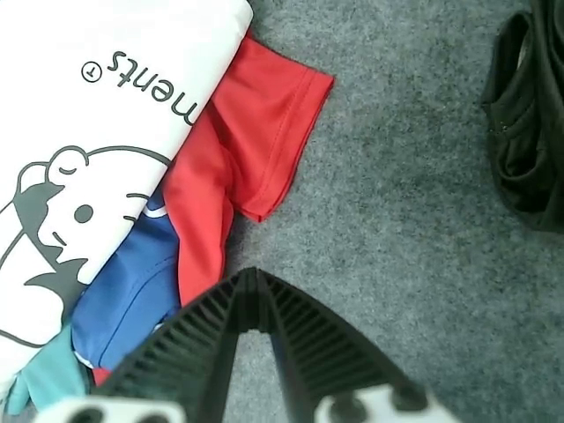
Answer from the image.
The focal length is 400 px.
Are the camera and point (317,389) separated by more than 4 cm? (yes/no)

Yes.

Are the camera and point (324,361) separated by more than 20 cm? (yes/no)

No.

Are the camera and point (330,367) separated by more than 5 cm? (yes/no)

Yes.

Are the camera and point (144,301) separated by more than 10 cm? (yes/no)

Yes.

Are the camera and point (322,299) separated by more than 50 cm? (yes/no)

No.

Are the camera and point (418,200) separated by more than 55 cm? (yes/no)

No.

